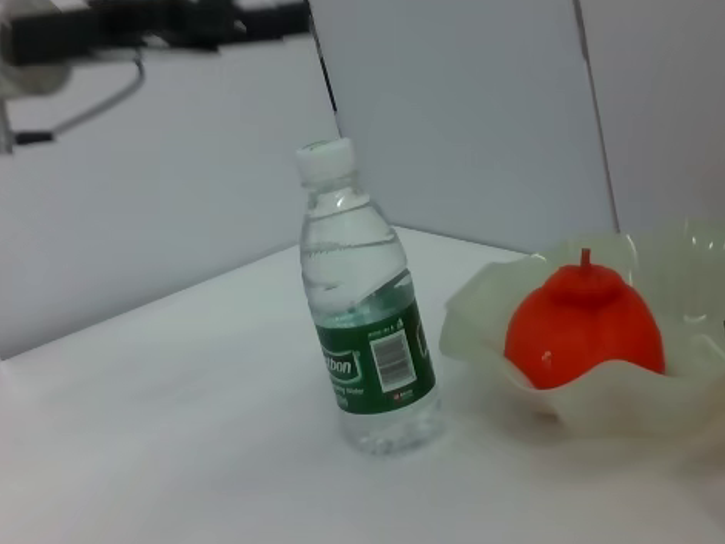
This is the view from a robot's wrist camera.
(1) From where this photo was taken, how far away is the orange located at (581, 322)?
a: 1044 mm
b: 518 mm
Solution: b
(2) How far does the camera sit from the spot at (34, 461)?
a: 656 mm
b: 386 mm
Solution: a
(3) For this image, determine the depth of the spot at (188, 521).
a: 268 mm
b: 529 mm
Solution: b
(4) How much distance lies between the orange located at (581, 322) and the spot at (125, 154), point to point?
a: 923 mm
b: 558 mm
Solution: b
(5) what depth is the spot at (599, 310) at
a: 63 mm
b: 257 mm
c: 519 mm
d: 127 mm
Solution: c
